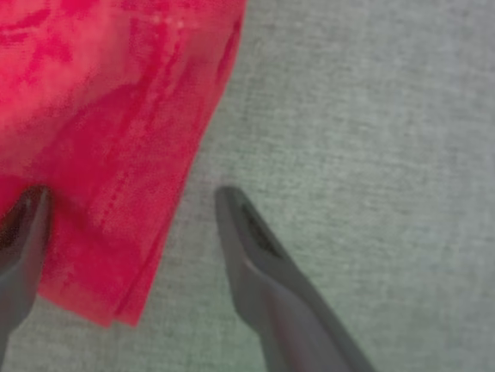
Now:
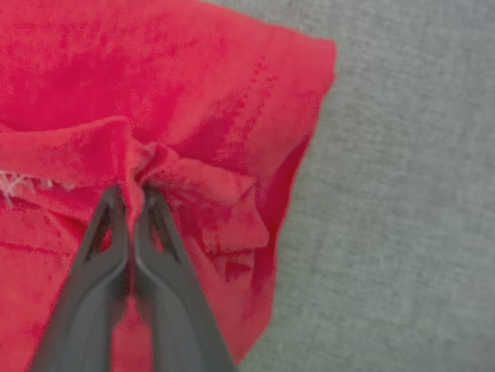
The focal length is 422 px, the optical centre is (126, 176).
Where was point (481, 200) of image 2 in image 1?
[460, 312]
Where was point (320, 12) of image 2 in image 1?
[285, 124]
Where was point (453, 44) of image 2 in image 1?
[437, 144]
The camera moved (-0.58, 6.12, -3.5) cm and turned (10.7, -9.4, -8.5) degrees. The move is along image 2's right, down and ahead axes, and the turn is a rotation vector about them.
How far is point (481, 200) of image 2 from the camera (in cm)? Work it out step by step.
In image 1: (460, 312)
Lens distortion: too large to triangulate
Depth by eye ≈ 11.9 cm
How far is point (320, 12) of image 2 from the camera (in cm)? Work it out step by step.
In image 1: (285, 124)
Lens distortion: small
With the camera's turn undone = (285, 124) rotated by (-10.7, 9.4, 8.5) degrees = (370, 233)
Disparity in y = 233 - 12 = 221 px
Pixels from centre = 233 - 176 = 57 px
Depth = (focal length × move down - pixels from centre × move ahead) / disparity = (422 × 6.12 - 57 × (-3.5)) / 221 = (2582.64 - (-199.5)) / 221 = 2782.14 / 221 = 12.6 cm
